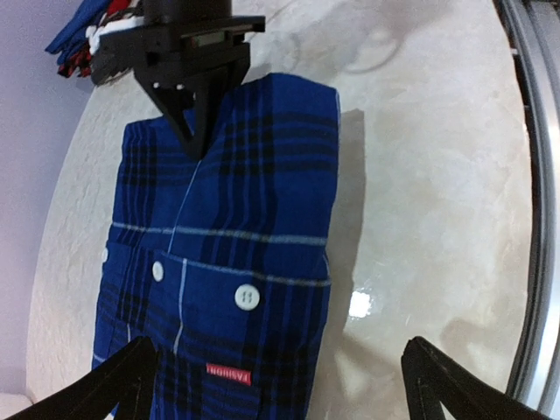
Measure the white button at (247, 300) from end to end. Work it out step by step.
Real span ≈ 1.3 cm
Edge pixels: (247, 284), (247, 310)
Span in the image = 310 - 284 = 26 px
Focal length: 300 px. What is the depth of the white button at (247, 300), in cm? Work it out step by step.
Distance = focal length × real span / span in the image = 300 × 1.3 / 26 = 15.0 cm
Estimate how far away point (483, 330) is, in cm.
12.2
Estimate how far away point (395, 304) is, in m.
0.15
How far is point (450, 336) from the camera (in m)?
0.13
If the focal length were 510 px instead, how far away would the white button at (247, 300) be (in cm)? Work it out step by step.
Distance = focal length × real span / span in the image = 510 × 1.3 / 26 = 25.5 cm
